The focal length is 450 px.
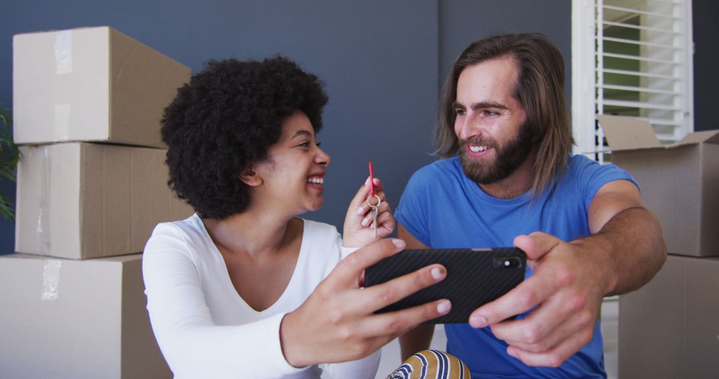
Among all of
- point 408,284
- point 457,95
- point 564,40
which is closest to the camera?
point 408,284

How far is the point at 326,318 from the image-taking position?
0.49m

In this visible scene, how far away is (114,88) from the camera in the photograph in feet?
4.48

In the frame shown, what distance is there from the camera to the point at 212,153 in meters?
0.98

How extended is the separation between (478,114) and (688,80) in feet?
8.13

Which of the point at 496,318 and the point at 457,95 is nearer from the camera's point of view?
the point at 496,318

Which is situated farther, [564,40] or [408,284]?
[564,40]

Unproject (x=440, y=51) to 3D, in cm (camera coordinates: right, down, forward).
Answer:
(44, -74, 241)

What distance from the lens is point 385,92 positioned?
2.28 meters

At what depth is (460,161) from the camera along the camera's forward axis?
1257 millimetres

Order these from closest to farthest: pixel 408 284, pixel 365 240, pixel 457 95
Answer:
pixel 408 284 < pixel 365 240 < pixel 457 95

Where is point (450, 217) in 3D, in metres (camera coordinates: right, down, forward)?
(0.24, 0.08, 1.19)

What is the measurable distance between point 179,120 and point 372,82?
4.59ft

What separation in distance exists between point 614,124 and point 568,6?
1.42 meters

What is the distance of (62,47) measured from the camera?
1.38 m

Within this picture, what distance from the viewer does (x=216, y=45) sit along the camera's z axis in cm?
205

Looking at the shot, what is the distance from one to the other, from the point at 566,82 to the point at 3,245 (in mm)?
2934

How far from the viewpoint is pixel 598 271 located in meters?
0.57

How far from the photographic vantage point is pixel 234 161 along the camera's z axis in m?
0.98

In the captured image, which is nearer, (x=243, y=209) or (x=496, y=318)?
(x=496, y=318)

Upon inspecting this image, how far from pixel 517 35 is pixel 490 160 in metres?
0.42

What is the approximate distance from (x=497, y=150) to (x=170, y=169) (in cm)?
81

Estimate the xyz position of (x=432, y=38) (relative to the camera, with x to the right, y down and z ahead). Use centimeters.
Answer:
(38, -79, 233)
